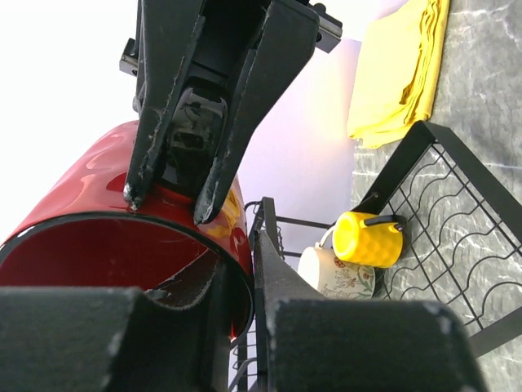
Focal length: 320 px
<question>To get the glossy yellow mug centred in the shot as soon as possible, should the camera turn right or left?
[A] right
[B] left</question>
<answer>A</answer>
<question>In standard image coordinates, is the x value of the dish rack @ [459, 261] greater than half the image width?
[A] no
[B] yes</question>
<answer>B</answer>
